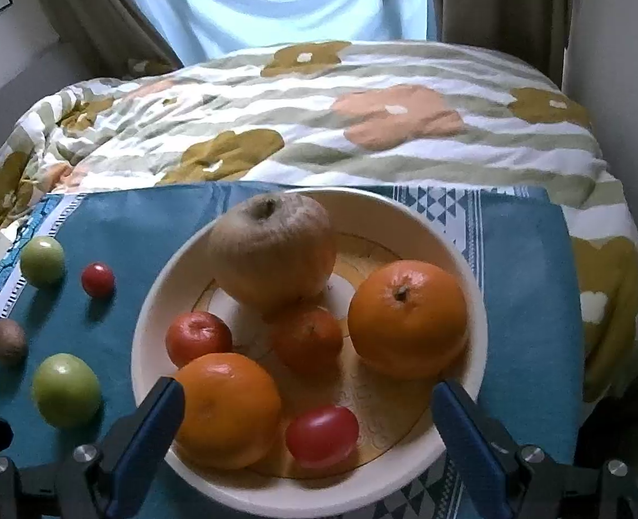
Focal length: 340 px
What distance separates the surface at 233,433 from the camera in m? 0.130
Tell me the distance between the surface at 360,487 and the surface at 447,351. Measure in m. 0.072
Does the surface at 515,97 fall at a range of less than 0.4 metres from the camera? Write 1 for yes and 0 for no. 0
